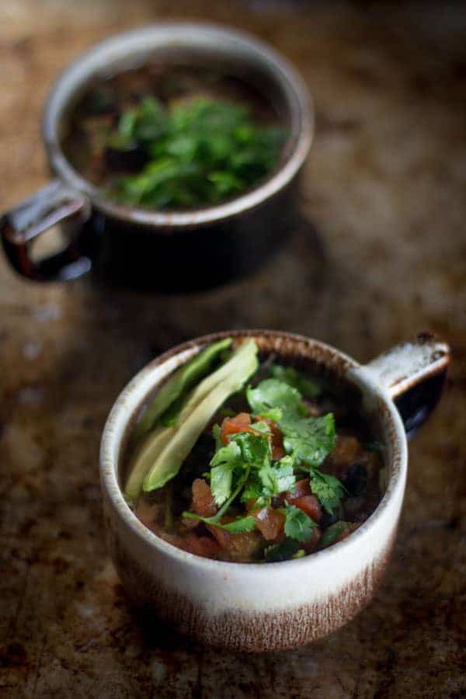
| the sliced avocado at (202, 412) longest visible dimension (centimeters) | 7.0 |
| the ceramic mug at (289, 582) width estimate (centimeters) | 11.5 |
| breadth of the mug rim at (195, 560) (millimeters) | 112 |
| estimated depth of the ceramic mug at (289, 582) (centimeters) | 48.1 |
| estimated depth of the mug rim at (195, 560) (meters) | 0.480 |
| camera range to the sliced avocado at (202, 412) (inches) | 20.8 |
